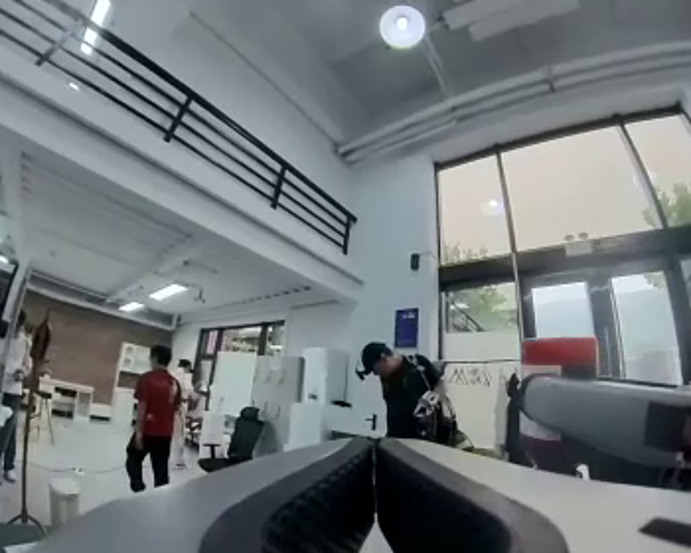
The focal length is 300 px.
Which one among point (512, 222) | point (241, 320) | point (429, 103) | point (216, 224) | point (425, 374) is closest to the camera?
point (425, 374)

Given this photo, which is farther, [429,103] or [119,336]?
[119,336]

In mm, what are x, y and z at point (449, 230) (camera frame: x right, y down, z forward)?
(1305, -599, 3620)

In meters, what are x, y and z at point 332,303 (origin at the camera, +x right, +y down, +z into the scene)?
(-0.177, 0.360, 4.026)

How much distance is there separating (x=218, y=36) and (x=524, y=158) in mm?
4025

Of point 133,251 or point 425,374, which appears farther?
point 133,251

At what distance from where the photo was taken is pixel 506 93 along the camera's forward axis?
308.4cm

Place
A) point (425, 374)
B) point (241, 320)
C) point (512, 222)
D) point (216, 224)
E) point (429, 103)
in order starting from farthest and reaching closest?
point (241, 320) → point (429, 103) → point (512, 222) → point (216, 224) → point (425, 374)

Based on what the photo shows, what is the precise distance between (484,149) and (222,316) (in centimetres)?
536.1

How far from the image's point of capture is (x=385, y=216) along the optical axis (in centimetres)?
396.9

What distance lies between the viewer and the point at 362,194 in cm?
437.9

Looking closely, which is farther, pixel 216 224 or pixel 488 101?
pixel 488 101

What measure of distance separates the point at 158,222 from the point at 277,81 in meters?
2.30

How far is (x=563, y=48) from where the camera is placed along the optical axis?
279.4cm

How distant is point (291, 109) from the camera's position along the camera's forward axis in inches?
147.30

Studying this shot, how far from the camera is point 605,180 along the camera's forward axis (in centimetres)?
258.2

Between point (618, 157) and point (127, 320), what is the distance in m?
8.73

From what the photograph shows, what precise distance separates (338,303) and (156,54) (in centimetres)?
349.7

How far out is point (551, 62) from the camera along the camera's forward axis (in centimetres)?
284.8

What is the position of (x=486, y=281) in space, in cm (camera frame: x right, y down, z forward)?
(157.8, 4.6, 312.1)

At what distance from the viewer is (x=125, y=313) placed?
5.65 metres

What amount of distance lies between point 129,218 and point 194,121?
114.9 centimetres

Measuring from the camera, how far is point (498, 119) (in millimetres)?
3254
